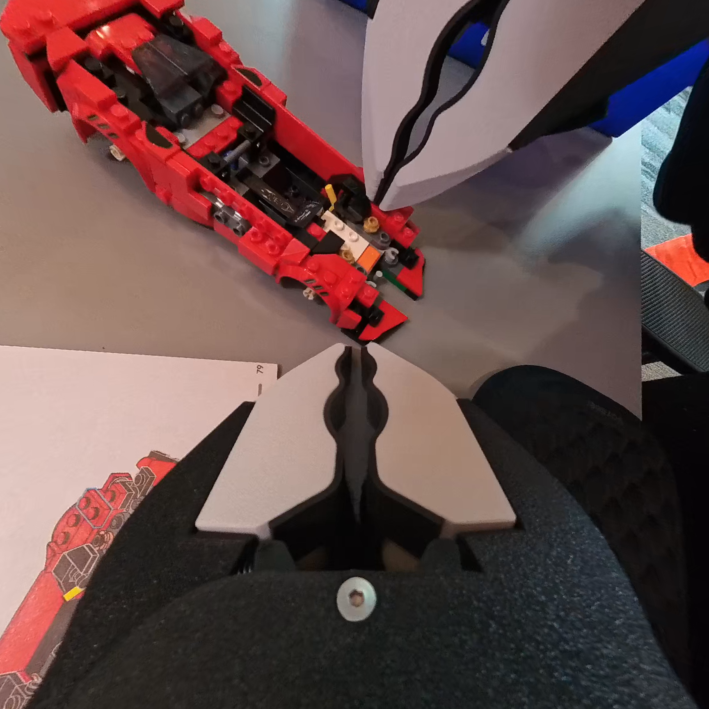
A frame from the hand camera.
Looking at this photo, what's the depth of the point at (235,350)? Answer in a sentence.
I'd say 135mm.
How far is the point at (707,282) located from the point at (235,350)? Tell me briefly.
Roughly 1434mm in a straight line.
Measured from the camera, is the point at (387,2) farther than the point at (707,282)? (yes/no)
no
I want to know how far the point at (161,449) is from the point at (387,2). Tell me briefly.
roughly 158mm
